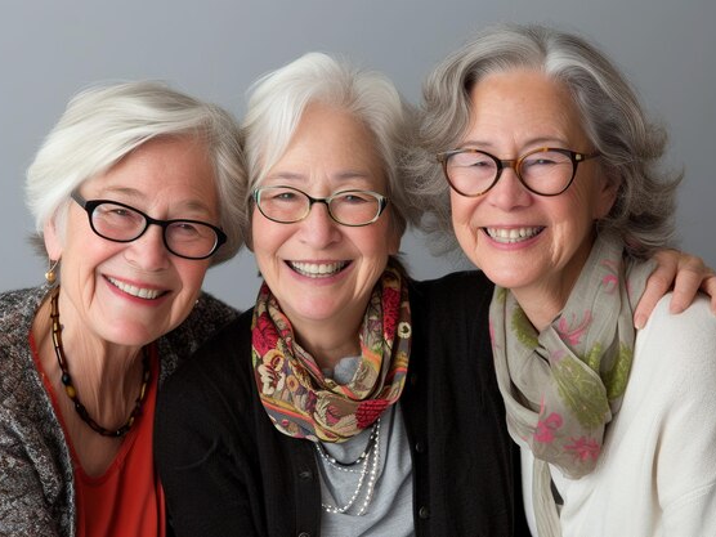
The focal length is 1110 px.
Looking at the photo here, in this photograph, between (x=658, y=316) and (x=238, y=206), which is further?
(x=238, y=206)

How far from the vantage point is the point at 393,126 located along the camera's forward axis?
252cm

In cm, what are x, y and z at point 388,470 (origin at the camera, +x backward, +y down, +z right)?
(-258, 47, 7)

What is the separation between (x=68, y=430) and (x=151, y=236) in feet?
1.70

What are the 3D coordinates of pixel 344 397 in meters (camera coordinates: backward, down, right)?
(-2.51, 0.29, -0.03)

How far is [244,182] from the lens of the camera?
2520mm

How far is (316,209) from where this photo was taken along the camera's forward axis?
2.40 meters

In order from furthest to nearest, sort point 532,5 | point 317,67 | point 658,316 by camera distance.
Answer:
point 532,5 > point 317,67 > point 658,316

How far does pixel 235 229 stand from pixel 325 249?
0.27m

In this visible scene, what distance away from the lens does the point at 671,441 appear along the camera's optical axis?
205 cm

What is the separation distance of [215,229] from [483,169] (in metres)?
0.63

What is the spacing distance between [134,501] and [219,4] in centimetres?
168

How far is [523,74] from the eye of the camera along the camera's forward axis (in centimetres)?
227

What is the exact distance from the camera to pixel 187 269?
248cm

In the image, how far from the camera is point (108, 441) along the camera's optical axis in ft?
8.70

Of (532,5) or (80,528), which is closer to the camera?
(80,528)

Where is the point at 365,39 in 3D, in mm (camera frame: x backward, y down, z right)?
(-3633, -751, 23)

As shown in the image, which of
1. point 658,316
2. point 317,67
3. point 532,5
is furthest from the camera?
point 532,5

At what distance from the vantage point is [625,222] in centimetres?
236

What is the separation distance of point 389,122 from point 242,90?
1227mm

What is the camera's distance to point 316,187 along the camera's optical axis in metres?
2.41

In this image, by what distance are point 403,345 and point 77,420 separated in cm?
78
